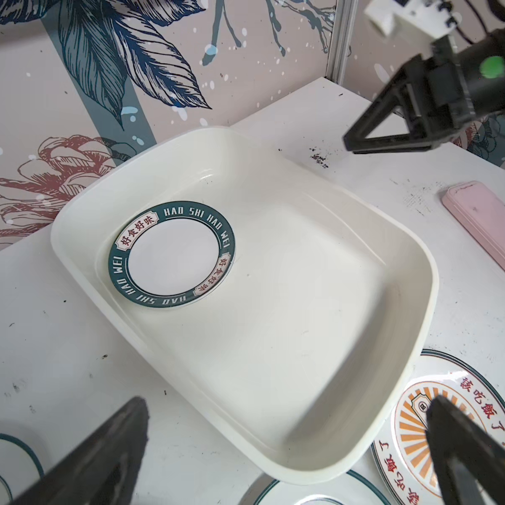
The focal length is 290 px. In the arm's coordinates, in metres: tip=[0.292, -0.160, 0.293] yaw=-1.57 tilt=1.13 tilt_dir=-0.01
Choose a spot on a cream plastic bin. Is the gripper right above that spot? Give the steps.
Cream plastic bin: at (286, 354)
Going straight down, the gripper lands at: (276, 457)
Gap right in the image ~ 0.013 m
Gap up in the image ~ 0.110 m
Image right, in the arm's axes = (cos(yaw), sin(yaw)) = (cos(-1.57), sin(-1.57)) = (0.001, -1.000)
Image up, in the arm's axes = (-sin(yaw), cos(yaw)) = (1.000, 0.001)
Move = gap right * image right + gap up * image up = 0.013 * (0.001, -1.000) + 0.110 * (1.000, 0.001) = (0.110, -0.013) m
Target = tip + move = (0.292, -0.160) + (0.110, -0.013) = (0.402, -0.173) m
Distance to move = sqrt(0.110**2 + (-0.013)**2) = 0.111 m
Lined up (within 0.02 m)? 0.111 >= 0.02, so no
